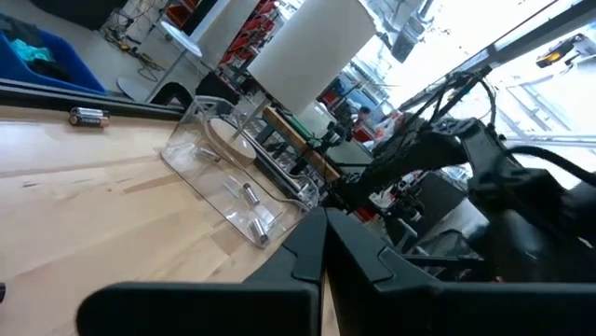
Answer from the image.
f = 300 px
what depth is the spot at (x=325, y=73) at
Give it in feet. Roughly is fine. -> 2 ft
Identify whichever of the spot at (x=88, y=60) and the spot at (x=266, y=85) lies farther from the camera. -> the spot at (x=88, y=60)
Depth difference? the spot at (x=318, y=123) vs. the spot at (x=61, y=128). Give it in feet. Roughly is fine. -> 6 ft
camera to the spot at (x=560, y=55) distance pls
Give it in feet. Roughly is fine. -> 9 ft
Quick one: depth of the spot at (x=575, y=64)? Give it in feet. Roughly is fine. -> 9 ft
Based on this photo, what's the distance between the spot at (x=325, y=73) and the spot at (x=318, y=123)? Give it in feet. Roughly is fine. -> 5 ft
